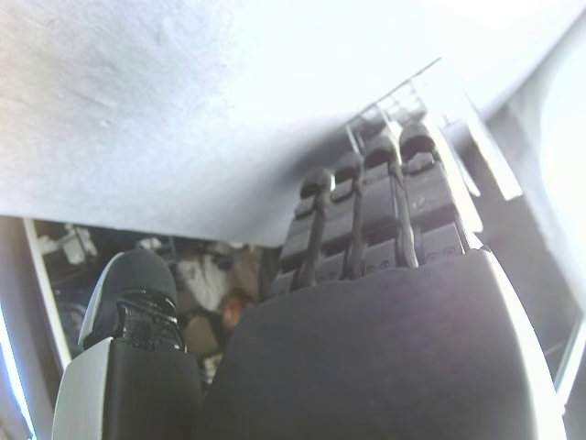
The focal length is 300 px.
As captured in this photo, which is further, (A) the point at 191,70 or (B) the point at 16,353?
(B) the point at 16,353

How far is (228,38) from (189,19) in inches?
1.10

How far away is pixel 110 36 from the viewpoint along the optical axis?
157 mm

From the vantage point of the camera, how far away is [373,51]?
264mm

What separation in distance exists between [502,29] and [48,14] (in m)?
0.394

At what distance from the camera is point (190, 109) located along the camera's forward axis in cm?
23.6

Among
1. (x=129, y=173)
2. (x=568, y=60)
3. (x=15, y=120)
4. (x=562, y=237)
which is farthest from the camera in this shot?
(x=562, y=237)

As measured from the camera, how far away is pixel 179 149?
0.919 feet

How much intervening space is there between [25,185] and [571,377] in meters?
0.871

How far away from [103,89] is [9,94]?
0.154 ft

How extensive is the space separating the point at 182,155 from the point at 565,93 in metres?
0.556

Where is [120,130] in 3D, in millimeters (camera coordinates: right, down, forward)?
(-145, -78, 226)

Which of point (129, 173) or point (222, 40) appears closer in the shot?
point (222, 40)

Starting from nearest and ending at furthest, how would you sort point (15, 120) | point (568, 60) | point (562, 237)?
1. point (15, 120)
2. point (568, 60)
3. point (562, 237)

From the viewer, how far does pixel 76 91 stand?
179 mm

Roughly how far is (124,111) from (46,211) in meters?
0.154

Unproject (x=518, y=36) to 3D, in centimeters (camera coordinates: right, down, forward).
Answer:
(24.1, -23.2, 34.7)

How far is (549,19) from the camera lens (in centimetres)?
34.4

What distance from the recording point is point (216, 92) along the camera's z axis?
0.754 feet

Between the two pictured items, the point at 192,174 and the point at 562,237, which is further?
the point at 562,237

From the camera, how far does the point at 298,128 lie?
13.15 inches

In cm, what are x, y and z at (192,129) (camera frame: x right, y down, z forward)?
(-10.4, -9.0, 26.1)

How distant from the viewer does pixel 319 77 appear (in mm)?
266
